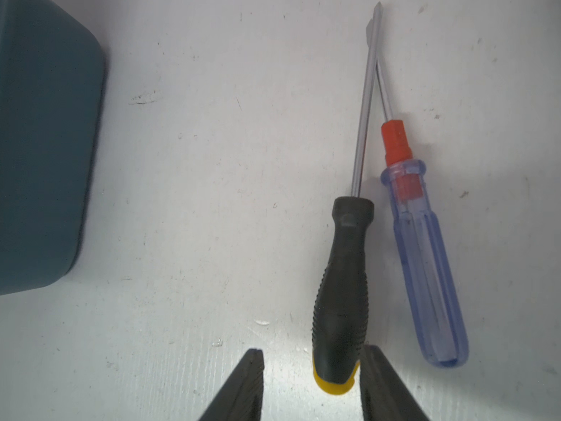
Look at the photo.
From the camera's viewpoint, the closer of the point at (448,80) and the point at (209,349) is the point at (448,80).
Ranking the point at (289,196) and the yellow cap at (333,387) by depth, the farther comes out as the point at (289,196).
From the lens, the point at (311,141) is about 14.6 centimetres away.
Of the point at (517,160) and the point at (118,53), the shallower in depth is the point at (517,160).
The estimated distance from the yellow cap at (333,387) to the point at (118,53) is 30.2 centimetres.
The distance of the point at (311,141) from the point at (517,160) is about 9.9 centimetres.
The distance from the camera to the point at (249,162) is 16.3 centimetres.
